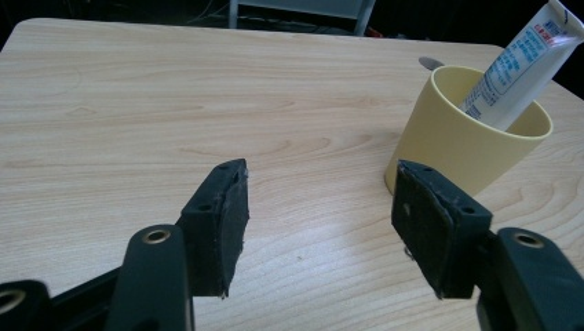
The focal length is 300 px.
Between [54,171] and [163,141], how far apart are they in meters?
0.078

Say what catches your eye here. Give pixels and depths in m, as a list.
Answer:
- white tube [524,62]: 0.177 m
- yellow cup [462,141]: 0.193 m

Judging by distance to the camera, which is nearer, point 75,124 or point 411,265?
point 411,265

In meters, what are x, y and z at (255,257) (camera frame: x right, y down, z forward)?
(-0.024, 0.062, 0.201)

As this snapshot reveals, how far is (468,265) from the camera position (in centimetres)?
7.2

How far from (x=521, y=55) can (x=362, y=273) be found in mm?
174

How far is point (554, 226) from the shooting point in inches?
10.91

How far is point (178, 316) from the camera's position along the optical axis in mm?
46

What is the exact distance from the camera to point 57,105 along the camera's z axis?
25.7cm

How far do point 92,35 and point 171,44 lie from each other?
8.6cm

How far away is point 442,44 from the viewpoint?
0.556 m

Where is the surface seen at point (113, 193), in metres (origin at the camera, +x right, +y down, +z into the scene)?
(-0.126, 0.020, 0.211)

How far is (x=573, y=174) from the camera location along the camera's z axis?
0.344 metres

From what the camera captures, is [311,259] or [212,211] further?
[311,259]

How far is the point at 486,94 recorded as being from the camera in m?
0.197

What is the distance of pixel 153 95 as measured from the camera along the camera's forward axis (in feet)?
0.957

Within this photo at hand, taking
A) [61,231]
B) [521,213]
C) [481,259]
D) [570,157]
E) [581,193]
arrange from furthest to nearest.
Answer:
1. [570,157]
2. [581,193]
3. [521,213]
4. [61,231]
5. [481,259]

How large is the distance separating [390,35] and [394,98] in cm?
206.4
